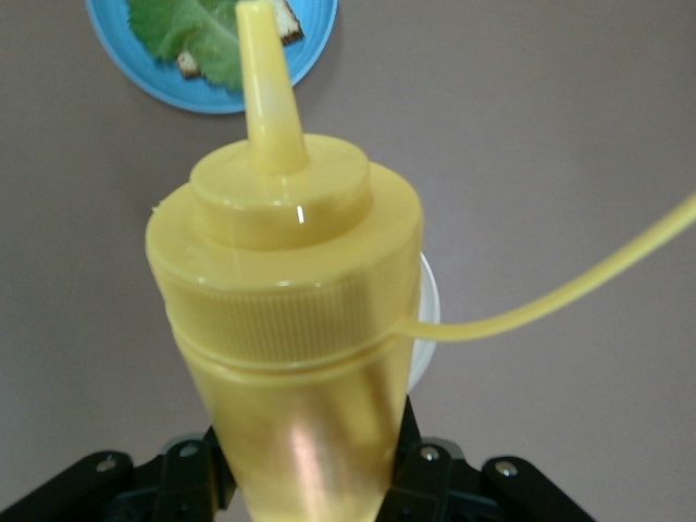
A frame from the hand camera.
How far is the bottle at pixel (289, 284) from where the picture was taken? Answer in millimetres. around 69 mm
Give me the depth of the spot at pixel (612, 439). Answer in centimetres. around 41.9 cm
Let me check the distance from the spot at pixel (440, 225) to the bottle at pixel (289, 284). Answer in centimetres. around 33.1 cm
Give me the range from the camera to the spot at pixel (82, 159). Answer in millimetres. around 361 mm
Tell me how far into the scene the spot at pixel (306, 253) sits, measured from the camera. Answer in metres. around 0.074 m
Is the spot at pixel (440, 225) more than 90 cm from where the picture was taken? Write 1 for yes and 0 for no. 0
